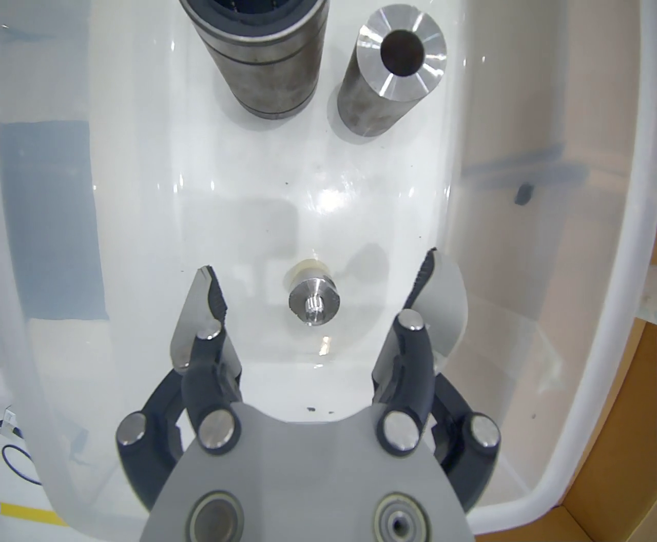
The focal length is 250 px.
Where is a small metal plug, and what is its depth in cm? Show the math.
Pixel: (313, 304)
Endpoints: (295, 313), (331, 280)
Apparent size = sqrt((331 - 295)**2 + (313 - 280)**2) = 49 px
Physical size ~ 2.4 cm
Depth = focal length * physical size / apparent size = 250 * 2.4 / 49 = 12.2 cm
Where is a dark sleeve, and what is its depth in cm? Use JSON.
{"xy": [267, 56], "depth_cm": 8.2}
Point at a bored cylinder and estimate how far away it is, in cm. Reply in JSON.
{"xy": [387, 71], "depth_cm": 9.5}
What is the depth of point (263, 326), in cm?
17.0
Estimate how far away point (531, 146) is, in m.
0.10
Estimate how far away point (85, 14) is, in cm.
11.9
